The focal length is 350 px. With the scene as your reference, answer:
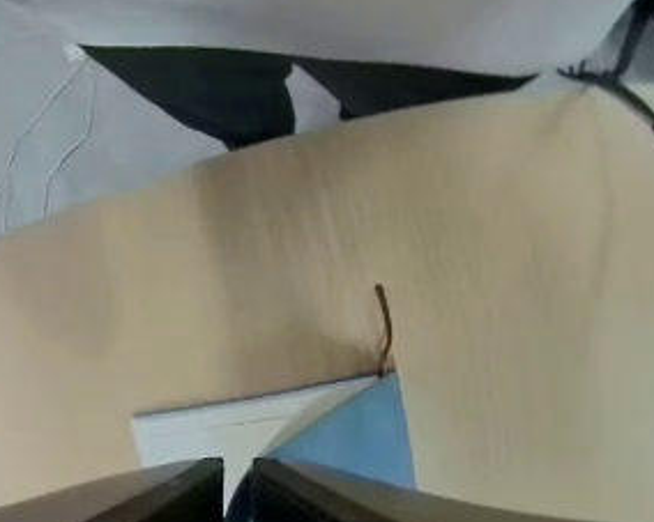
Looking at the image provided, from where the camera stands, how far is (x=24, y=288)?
16.6cm

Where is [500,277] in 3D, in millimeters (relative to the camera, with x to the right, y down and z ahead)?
(86, 7, 172)

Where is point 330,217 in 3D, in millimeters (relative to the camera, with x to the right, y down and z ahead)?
(2, -21, 171)

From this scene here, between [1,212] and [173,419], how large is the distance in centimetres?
132.4

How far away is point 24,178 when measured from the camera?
2.956 ft

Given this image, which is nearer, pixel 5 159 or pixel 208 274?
pixel 208 274

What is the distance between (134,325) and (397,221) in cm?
14.8

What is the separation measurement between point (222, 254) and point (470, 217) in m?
0.124

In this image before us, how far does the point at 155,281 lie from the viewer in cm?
16.8

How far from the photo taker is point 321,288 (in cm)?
17.0

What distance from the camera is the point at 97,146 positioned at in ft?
2.979

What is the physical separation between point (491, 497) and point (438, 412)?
0.216 feet

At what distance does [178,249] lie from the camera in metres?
0.169

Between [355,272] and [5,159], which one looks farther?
[5,159]

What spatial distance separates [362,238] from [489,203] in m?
0.065

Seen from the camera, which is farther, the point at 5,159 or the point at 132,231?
the point at 5,159

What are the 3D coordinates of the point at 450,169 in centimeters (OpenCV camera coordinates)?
(6.1, -4.5, 17.3)

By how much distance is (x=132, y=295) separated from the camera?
168 millimetres

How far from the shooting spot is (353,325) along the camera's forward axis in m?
0.170

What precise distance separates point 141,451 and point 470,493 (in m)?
0.190

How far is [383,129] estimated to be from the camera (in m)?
0.173
